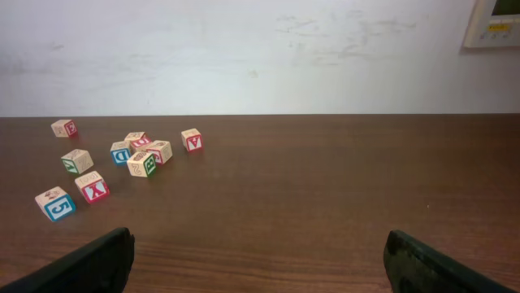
Suppose the robot spins its wrist half a turn around the camera's viewing axis. Would the cube at pixel column 54, row 202 then appear right or left of the pretzel block at pixel column 159, row 149?

right

Would a sideways shift to the camera's left take the gripper toward or away from the pretzel block at pixel column 159, row 149?

toward

To get the cube at pixel column 54, row 202 out of the picture by the shortest sideways route, do I slide it left or right?

left

